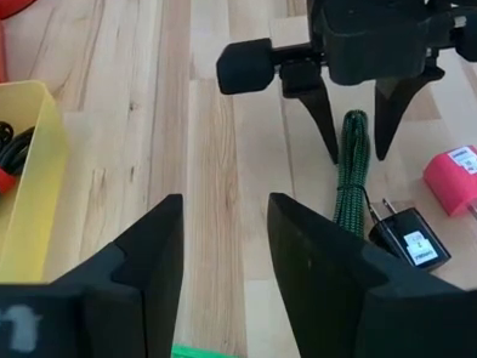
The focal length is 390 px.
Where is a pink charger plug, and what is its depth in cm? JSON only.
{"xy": [466, 186], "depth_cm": 26.9}
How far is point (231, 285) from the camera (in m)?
0.289
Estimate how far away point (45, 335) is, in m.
0.036
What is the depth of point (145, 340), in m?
0.061
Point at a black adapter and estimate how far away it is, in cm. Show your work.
Location: (402, 234)
Edges: (369, 211), (449, 259)
Size in the image = √((449 − 369)² + (259 − 211)²) = 93 px
Physical size ≈ 6.4 cm
Depth = focal length × physical size / size in the image = 390 × 6.4 / 93 = 26.8 cm
